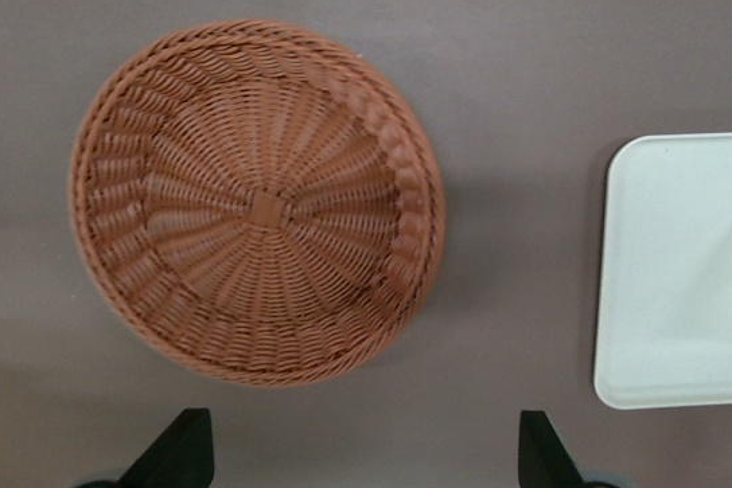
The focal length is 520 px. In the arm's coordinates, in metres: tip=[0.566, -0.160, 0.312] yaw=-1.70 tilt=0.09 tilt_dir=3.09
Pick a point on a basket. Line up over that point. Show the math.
Basket: pixel (257, 195)
Where the gripper would land: (389, 224)
Gap right in the image ≈ -0.111 m
Gap up in the image ≈ 0.025 m
Image right, in the arm's axes = (cos(yaw), sin(yaw)) = (cos(-1.70), sin(-1.70)) = (-0.129, -0.992)
Image up, in the arm's axes = (-sin(yaw), cos(yaw)) = (0.992, -0.129)
Move = gap right · image right + gap up · image up = -0.111 · (-0.129, -0.992) + 0.025 · (0.992, -0.129) = (0.039, 0.107) m
Goal = tip + move = (0.566, -0.160) + (0.039, 0.107) = (0.605, -0.053) m
Distance to move = √(0.039² + 0.107²) = 0.114 m
Lined up before moving (within 0.02 m)? 0.114 ≥ 0.02, so no
